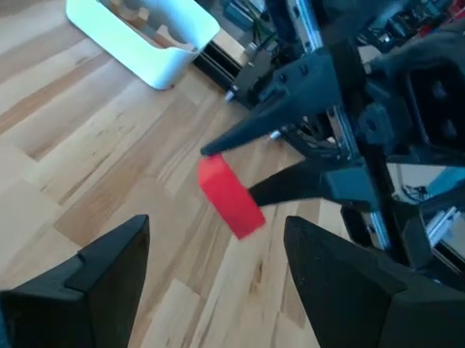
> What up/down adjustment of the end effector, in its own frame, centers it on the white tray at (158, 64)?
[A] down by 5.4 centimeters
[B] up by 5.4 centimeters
B
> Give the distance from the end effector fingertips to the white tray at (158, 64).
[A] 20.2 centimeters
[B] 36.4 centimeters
B
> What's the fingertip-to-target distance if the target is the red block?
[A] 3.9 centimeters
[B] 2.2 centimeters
A
